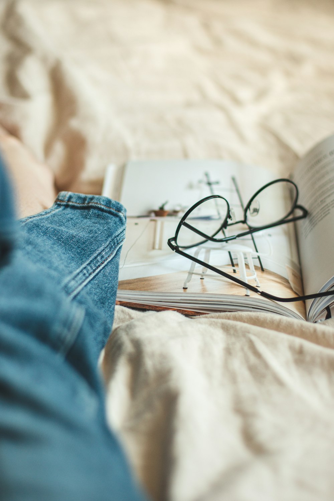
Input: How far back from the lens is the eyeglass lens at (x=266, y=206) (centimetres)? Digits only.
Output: 40.7
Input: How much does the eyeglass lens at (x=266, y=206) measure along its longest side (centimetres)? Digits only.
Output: 5.5
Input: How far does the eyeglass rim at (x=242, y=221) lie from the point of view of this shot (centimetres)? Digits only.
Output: 39.0
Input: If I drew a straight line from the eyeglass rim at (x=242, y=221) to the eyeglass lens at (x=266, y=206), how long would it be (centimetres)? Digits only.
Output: 3.3
